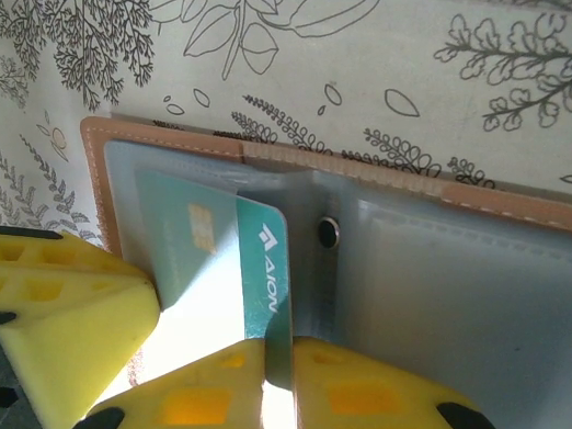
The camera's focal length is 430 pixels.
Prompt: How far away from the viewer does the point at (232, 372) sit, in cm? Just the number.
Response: 7.5

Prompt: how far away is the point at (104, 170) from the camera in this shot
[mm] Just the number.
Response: 127

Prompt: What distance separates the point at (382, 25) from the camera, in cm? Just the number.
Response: 7.1

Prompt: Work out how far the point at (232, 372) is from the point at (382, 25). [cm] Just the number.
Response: 6.4

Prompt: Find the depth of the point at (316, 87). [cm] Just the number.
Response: 8.2

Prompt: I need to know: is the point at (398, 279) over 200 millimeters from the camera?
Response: No

